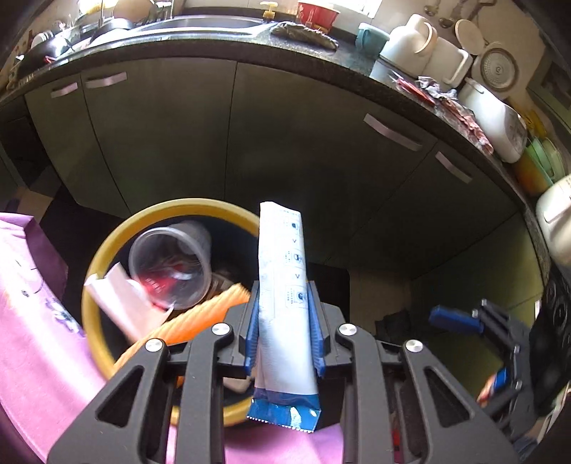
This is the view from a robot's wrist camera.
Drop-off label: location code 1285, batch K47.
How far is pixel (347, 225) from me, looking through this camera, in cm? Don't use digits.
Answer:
Sixty-two centimetres.
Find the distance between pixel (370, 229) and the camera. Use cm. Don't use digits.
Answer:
Sixty-three centimetres.
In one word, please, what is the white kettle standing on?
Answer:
Counter
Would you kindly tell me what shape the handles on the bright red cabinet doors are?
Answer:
Bar-shaped, but the doors are dark grey.
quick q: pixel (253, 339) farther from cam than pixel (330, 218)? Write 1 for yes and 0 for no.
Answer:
0
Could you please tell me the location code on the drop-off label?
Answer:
The location code is 1285.
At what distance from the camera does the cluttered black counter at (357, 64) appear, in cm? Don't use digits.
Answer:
Thirty centimetres.
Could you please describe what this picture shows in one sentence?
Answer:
A black gripper holds a long white and blue packet above a round yellow-rimmed container of discarded-looking items in a kitchen with dark cabinets and a cluttered counter.
